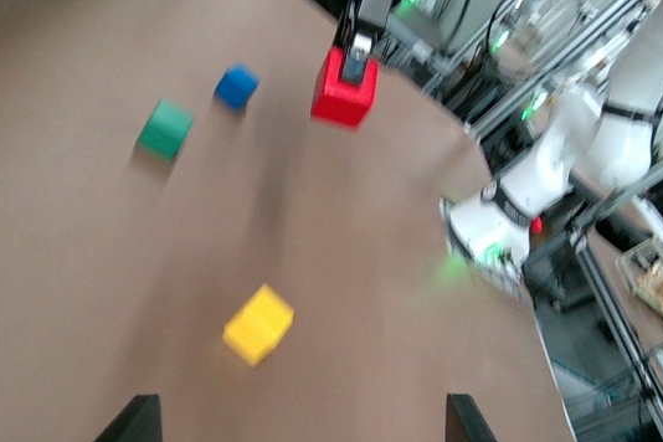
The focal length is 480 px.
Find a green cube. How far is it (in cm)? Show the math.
Pixel: (164, 133)
Endpoints: (154, 151), (178, 106)
Apparent size = √((178 − 154)² + (151 − 106)²) = 51 px
Actual size ≈ 7.0 cm
Depth = focal length × actual size / apparent size = 480 × 7.0 / 51 = 65.9 cm
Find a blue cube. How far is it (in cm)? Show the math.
Pixel: (239, 83)
Endpoints: (226, 103), (248, 70)
Apparent size = √((248 − 226)² + (103 − 70)²) = 40 px
Actual size ≈ 6.9 cm
Depth = focal length × actual size / apparent size = 480 × 6.9 / 40 = 82.8 cm
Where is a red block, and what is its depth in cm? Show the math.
Pixel: (340, 102)
Endpoints: (317, 80), (374, 96)
Apparent size = √((374 − 317)² + (96 − 80)²) = 59 px
Actual size ≈ 7.2 cm
Depth = focal length × actual size / apparent size = 480 × 7.2 / 59 = 58.6 cm
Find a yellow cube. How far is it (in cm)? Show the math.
Pixel: (258, 328)
Endpoints: (236, 351), (283, 301)
Apparent size = √((283 − 236)² + (351 − 301)²) = 69 px
Actual size ≈ 7.6 cm
Depth = focal length × actual size / apparent size = 480 × 7.6 / 69 = 52.9 cm
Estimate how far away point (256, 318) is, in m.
0.53
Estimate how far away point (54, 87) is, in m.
0.61
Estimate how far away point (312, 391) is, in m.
0.57
